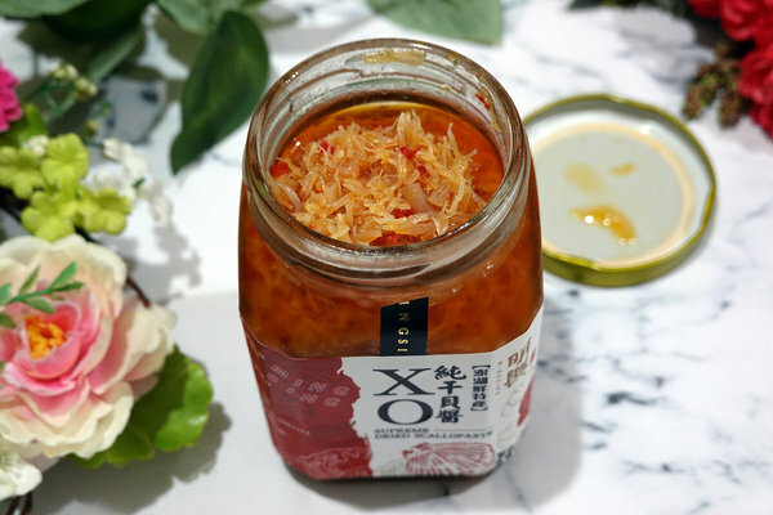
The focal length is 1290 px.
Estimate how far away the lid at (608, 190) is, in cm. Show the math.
Edge pixels: (537, 185), (717, 185)
Actual size ≈ 5.7 cm
Apparent size = 717 - 537 = 180 px
Depth = focal length · actual size / apparent size = 1290 · 5.7 / 180 = 40.9 cm
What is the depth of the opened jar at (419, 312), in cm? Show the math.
Edge pixels: (389, 38), (389, 476)
Actual size ≈ 11.4 cm
Apparent size = 476 - 38 = 438 px
Depth = focal length · actual size / apparent size = 1290 · 11.4 / 438 = 33.6 cm
